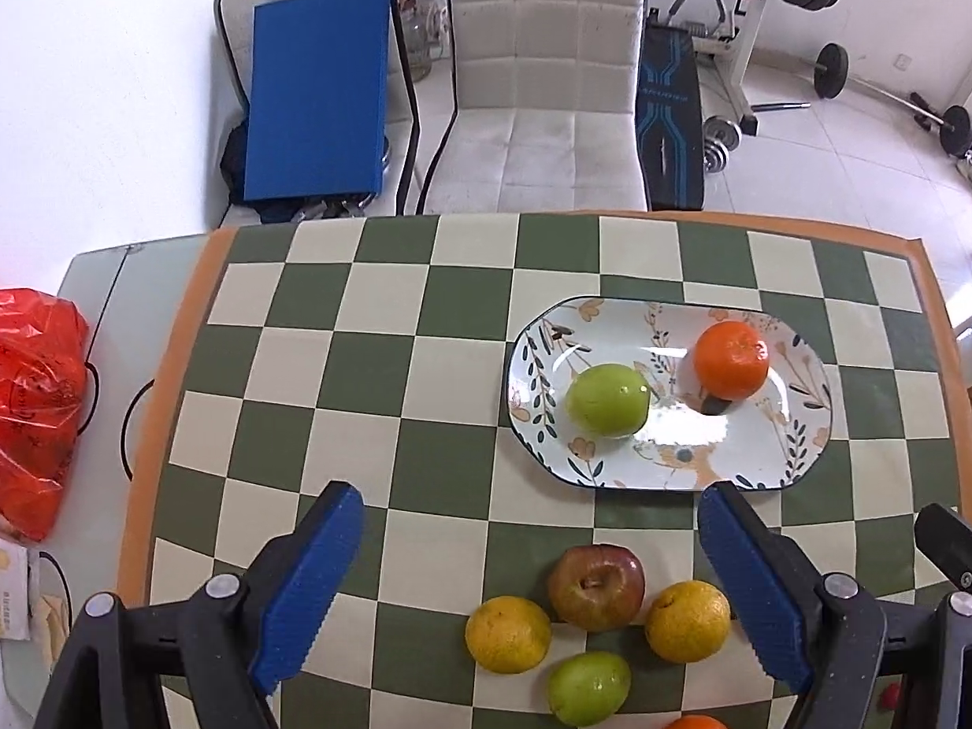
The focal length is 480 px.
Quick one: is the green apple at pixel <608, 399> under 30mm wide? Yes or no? no
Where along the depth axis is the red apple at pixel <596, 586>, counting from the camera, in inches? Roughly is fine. around 11in
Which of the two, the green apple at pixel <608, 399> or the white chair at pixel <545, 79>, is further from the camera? the white chair
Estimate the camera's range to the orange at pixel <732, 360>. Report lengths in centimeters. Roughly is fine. around 35cm
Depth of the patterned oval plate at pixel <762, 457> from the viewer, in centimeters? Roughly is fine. around 36cm
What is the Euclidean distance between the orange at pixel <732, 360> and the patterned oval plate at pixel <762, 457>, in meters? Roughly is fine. around 0.09m
